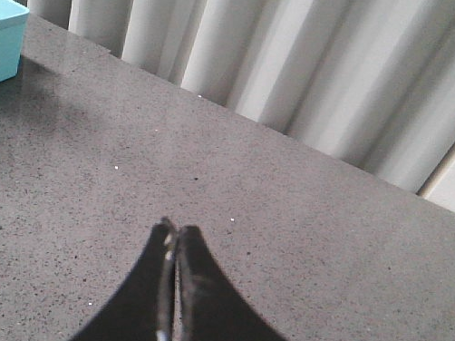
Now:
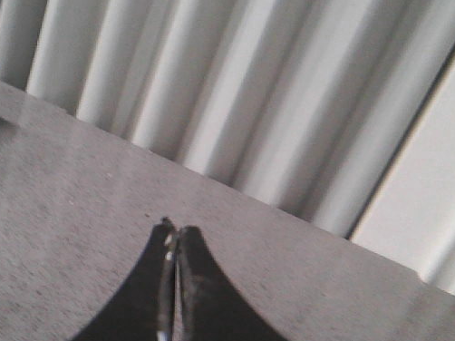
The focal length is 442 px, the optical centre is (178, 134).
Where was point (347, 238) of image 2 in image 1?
[418, 194]
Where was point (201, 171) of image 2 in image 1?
[255, 119]
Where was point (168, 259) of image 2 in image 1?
on the gripper
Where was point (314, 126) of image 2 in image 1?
[390, 71]
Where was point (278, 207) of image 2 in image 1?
[341, 158]
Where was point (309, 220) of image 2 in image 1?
[375, 174]
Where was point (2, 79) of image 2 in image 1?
[42, 15]
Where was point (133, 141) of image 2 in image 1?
[181, 85]
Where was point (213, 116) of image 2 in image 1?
[270, 59]
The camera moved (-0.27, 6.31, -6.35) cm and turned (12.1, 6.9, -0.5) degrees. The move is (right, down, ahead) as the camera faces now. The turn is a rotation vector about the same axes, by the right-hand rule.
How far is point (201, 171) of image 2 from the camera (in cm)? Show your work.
Same point in image 1: (255, 119)
Lens distortion: small
Without the rotation = (255, 119) rotated by (-12.1, -6.9, 0.5) degrees = (201, 213)
Disparity in y = 213 − 171 = 42 px
Pixels from centre = 213 − 134 = 79 px
Depth = (focal length × move down − pixels from centre × move ahead) ÷ disparity = (442 × 6.31 − 79 × (-6.35)) ÷ 42 = (2789.02 − (-501.65)) ÷ 42 = 3290.67 ÷ 42 = 78.3 cm
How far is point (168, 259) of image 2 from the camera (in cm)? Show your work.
Same point in image 1: it moves with the camera, so can't triangulate
Depth ≈ 9.2 cm
